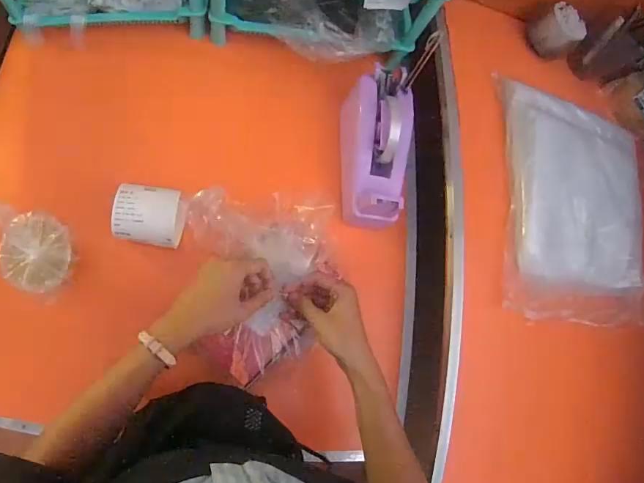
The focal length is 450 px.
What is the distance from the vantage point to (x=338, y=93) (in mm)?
660

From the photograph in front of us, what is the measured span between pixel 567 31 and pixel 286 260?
0.582 m

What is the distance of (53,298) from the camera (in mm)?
552

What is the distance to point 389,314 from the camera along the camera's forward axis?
62.9 centimetres

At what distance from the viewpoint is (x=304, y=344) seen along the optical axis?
54.0cm

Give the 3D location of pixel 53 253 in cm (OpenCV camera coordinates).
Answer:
(-28.6, 1.0, 42.3)

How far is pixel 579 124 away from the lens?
62.0cm

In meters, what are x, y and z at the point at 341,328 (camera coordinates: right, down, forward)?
(0.021, 0.090, 0.468)

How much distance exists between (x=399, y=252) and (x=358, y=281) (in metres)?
0.074

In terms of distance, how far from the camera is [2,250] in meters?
0.412

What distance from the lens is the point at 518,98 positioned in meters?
0.596

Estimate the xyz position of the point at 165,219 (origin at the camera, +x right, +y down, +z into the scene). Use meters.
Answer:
(-0.184, -0.027, 0.512)

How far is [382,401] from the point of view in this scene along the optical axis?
44.5cm

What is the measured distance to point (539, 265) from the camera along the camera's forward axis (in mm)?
563
